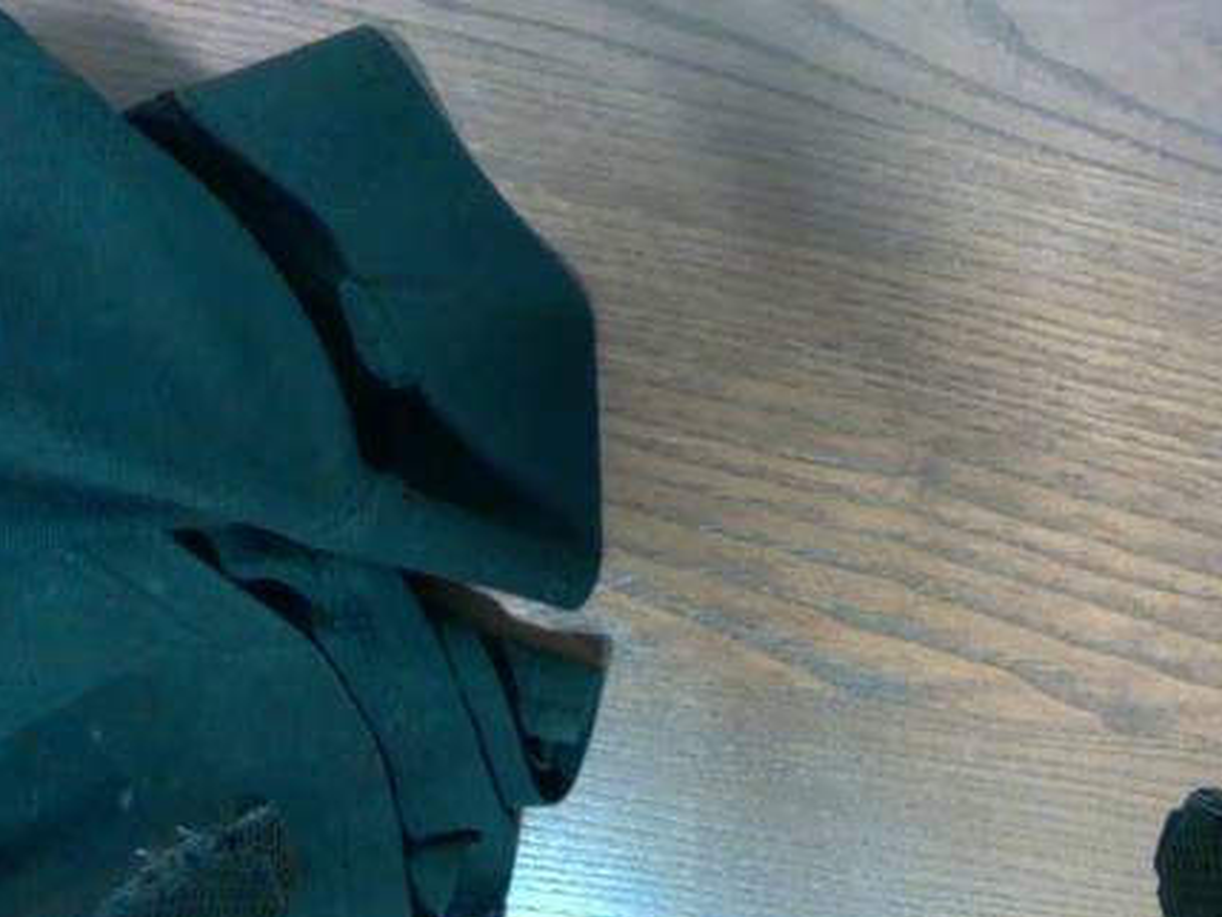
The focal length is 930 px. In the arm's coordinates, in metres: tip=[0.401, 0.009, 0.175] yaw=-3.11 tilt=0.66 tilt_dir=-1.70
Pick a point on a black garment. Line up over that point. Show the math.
Black garment: at (204, 329)
Where the gripper would land: (648, 747)
Offset right in the image: about -0.114 m
Offset up in the image: about 0.102 m
Image right, in the arm's axes = (cos(yaw), sin(yaw)) = (cos(-3.11), sin(-3.11)) = (-1.000, -0.032)
Image up, in the arm's axes = (-sin(yaw), cos(yaw)) = (0.032, -1.000)
Move = offset right * image right + offset up * image up = -0.114 * (-1.000, -0.032) + 0.102 * (0.032, -1.000) = (0.117, -0.098) m
New position = tip + move = (0.401, 0.009) + (0.117, -0.098) = (0.518, -0.089) m
Distance to move = sqrt(0.117^2 + (-0.098)^2) = 0.153 m
Already lined up (within 0.02 m)? 0.153 >= 0.02, so no
